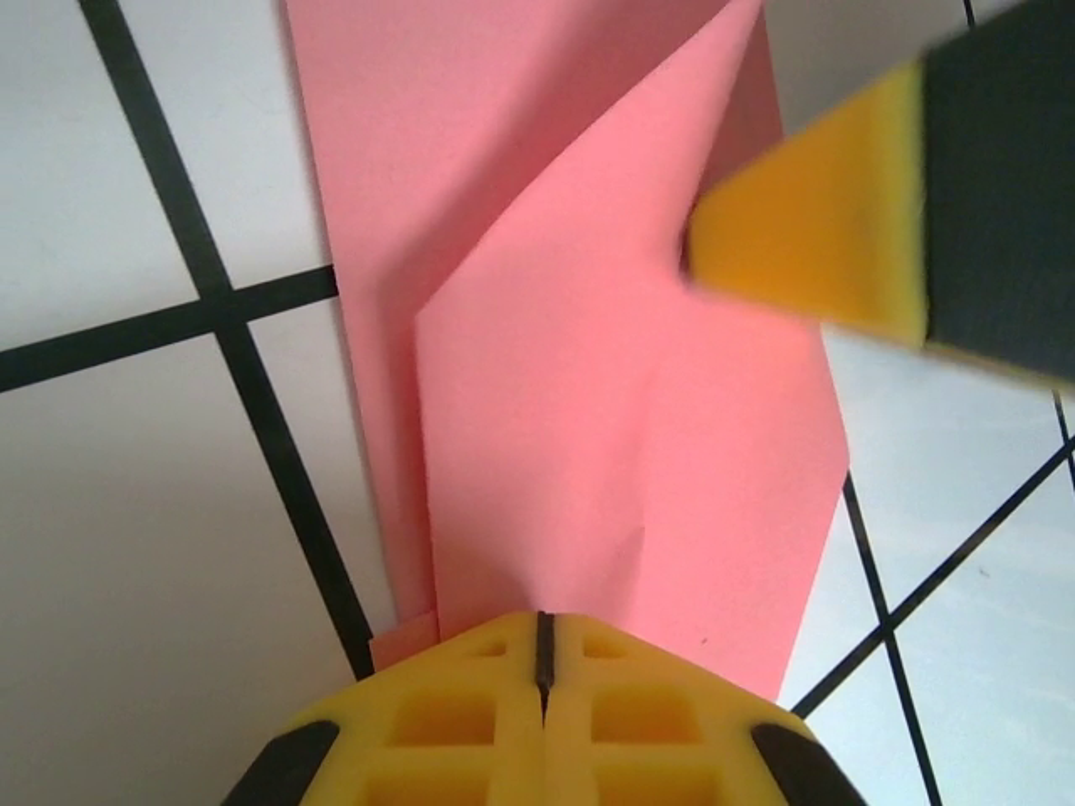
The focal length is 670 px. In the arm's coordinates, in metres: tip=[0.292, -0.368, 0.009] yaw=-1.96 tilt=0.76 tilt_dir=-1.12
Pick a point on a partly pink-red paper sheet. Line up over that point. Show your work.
Partly pink-red paper sheet: at (607, 440)
Spot straight below the gripper: (530, 642)
Offset right in the image ≈ 0.012 m
Offset up in the image ≈ 0.030 m
Image right, in the arm's axes = (cos(yaw), sin(yaw)) = (cos(-1.96), sin(-1.96)) = (-0.379, -0.925)
Image up, in the arm's axes = (-sin(yaw), cos(yaw)) = (0.925, -0.379)
Move = offset right × image right + offset up × image up = 0.012 × (-0.379, -0.925) + 0.030 × (0.925, -0.379) = (0.023, -0.022) m
Target = tip + move = (0.292, -0.368) + (0.023, -0.022) = (0.315, -0.390) m
Distance to move = √(0.023² + (-0.022)²) = 0.032 m
Lined up before moving (within 0.02 m)? 0.032 ≥ 0.02, so no
